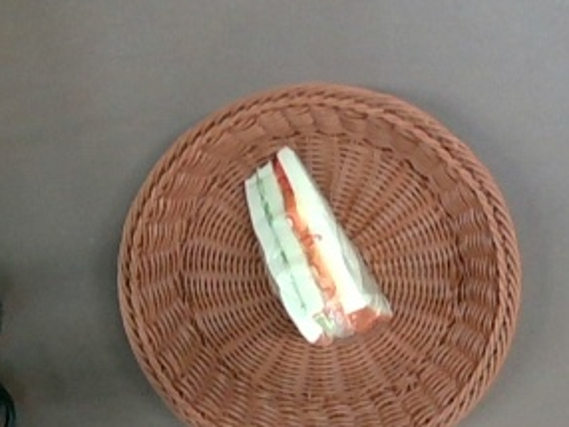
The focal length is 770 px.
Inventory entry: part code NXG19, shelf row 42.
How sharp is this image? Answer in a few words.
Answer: Slightly soft and low resolution.
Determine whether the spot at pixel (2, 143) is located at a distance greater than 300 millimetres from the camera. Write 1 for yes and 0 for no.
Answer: 1
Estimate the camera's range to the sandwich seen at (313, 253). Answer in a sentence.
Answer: The distance between the lens and the sandwich seen at (313, 253) is 514 millimetres.
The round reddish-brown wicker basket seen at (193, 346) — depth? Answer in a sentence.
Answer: As far as I can tell, the round reddish-brown wicker basket seen at (193, 346) is 615 millimetres from the camera.
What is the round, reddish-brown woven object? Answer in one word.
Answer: Basket
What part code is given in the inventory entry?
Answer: The part code is NXG19.
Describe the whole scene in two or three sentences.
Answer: A wrapped sandwich with white bread and red and green fillings lies in a round, reddish-brown wicker basket. The basket sits on a plain grey surface, and its bottom edge is cut off by the frame. Small dark shapes are partly visible at the left edge.
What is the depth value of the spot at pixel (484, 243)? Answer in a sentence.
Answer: From the viewpoint of this photo, the spot at pixel (484, 243) is 560 millimetres away.
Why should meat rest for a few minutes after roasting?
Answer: Resting helps the meat keep its juices when it is sliced.
